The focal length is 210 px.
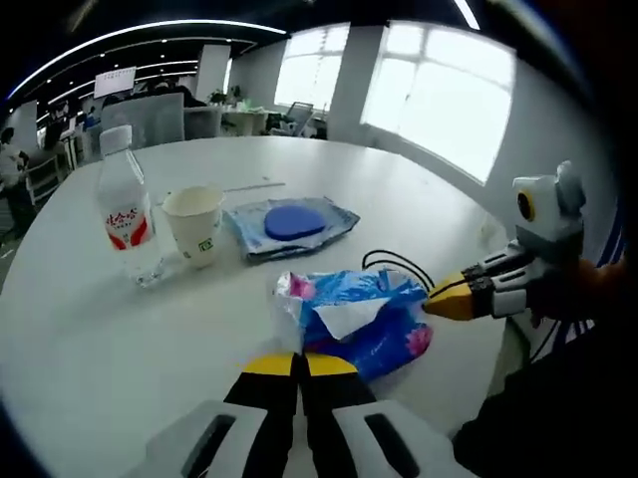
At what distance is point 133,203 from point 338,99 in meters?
3.56

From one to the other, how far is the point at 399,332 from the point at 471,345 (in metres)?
0.19

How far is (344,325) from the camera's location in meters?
0.11

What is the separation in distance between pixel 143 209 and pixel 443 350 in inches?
14.27

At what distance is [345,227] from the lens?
1.169 feet

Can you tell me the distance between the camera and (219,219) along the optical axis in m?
0.23

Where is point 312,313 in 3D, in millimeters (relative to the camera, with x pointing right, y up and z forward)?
(2, -32, 111)

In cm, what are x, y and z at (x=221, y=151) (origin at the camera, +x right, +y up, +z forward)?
(-29.8, 34.7, 62.0)

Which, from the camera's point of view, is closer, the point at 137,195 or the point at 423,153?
the point at 137,195

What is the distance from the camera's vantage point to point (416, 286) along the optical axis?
168 millimetres

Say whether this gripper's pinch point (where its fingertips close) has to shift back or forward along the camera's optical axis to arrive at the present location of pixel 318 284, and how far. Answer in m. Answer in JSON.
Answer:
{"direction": "forward", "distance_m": 0.021}

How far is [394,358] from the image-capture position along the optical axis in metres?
0.13

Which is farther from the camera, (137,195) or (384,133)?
(384,133)

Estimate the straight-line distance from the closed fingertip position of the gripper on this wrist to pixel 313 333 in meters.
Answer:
0.02

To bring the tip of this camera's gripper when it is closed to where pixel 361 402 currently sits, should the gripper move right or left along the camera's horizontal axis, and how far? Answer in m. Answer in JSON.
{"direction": "right", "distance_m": 0.021}

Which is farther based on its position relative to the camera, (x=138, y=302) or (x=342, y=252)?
(x=342, y=252)

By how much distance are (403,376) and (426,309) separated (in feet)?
0.26

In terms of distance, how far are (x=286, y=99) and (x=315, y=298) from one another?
4.80 m

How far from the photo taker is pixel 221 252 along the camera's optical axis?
0.897 feet

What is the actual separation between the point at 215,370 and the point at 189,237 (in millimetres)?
141

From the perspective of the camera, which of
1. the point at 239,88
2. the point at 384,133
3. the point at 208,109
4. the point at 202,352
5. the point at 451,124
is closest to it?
the point at 202,352

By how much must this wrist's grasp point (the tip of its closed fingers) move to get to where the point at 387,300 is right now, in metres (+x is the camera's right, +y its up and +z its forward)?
(0.055, 0.019, 0.010)

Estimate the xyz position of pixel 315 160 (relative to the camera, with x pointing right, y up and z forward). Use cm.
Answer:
(2.1, 30.9, 66.0)

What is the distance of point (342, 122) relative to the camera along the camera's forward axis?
2811 millimetres

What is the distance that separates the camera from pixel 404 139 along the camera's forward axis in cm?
214.2

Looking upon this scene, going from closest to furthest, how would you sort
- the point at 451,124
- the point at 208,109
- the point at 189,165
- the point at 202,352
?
the point at 202,352, the point at 189,165, the point at 208,109, the point at 451,124

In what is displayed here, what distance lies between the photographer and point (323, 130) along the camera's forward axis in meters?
2.38
